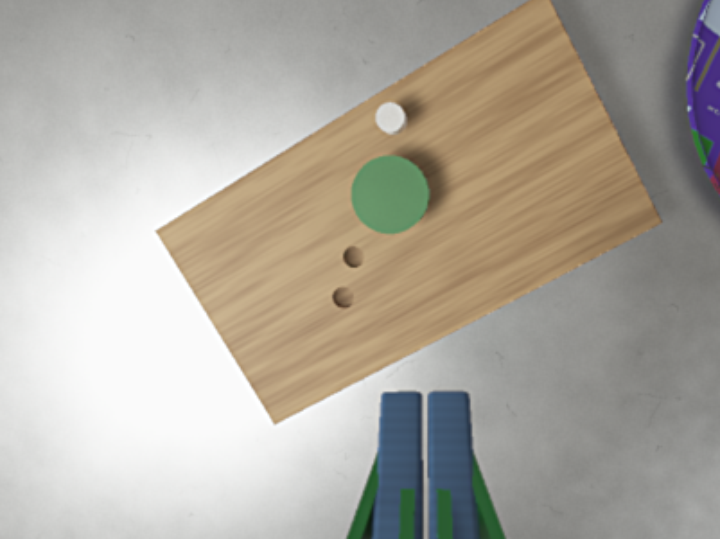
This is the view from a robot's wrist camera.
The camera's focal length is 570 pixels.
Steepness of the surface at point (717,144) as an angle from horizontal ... 22 degrees
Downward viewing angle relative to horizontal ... 77 degrees
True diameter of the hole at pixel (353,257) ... 0.009 meters
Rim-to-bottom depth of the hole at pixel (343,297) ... 0.005 meters
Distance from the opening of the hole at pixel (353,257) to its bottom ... 0.006 meters
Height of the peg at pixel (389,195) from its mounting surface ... 0.012 meters
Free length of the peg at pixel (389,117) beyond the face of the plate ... 0.012 meters
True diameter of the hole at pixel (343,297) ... 0.009 meters
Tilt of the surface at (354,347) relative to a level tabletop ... 0 degrees
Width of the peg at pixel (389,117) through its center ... 0.011 meters
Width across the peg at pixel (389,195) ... 0.030 meters
